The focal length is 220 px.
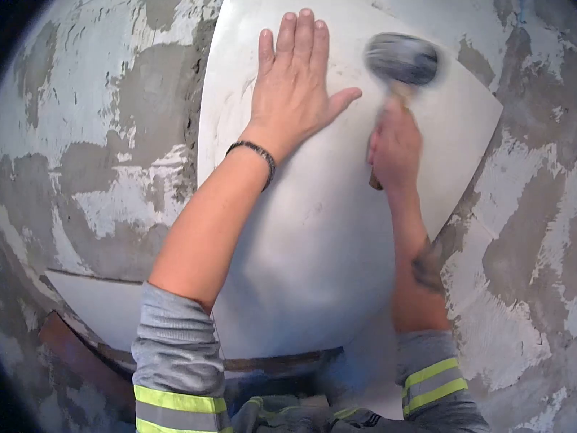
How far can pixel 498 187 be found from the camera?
342 millimetres

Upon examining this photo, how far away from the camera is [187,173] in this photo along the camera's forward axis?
320 mm

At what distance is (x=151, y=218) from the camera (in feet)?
1.175

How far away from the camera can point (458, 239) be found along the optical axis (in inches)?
18.17

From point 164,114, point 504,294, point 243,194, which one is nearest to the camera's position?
point 243,194

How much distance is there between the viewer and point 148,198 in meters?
0.332

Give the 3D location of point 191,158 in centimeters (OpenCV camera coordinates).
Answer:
(-14.9, -8.7, 30.6)

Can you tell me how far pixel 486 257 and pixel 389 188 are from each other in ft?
1.195

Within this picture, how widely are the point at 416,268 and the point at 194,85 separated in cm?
39.6

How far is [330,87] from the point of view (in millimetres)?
268

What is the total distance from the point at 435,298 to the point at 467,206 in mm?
343

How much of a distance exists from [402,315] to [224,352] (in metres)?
0.795

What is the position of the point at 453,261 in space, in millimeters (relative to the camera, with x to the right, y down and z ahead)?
(438, 120, 466)

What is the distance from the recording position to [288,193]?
1.198 feet

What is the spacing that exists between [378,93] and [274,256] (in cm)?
35.7

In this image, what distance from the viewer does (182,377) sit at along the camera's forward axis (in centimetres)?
13.9

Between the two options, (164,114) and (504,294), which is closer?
(164,114)

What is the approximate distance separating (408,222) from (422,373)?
21.1 centimetres

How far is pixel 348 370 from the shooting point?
3.018 ft

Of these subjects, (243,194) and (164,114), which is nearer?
(243,194)

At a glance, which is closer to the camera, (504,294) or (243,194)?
(243,194)

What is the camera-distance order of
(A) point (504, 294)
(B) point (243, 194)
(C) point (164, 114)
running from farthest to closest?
(A) point (504, 294), (C) point (164, 114), (B) point (243, 194)

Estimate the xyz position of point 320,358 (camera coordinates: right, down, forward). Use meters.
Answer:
(0.149, 0.747, 0.988)
